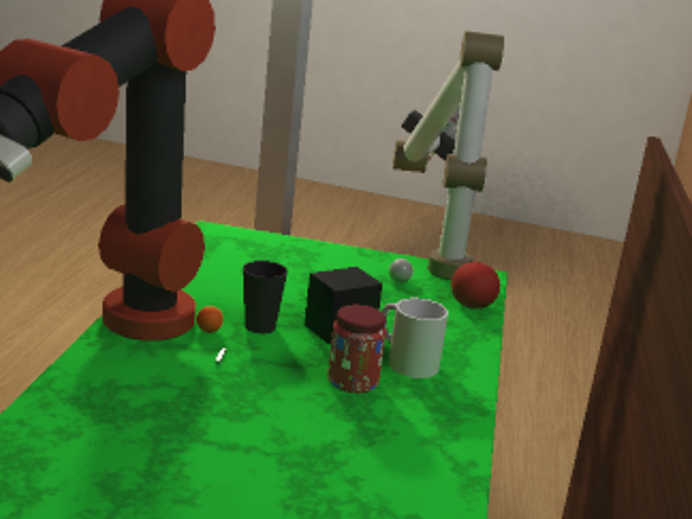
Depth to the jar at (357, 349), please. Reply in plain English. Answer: Looks like 1.35 m.
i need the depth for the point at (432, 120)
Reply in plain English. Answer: Approximately 1.90 m.
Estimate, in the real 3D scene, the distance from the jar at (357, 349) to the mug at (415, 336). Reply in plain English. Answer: Best guess: 0.11 m.
